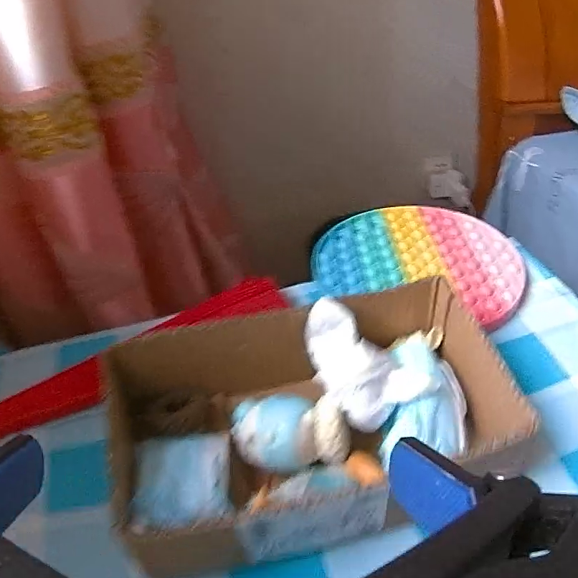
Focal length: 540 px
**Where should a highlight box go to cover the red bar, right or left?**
left

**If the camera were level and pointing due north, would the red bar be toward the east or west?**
west

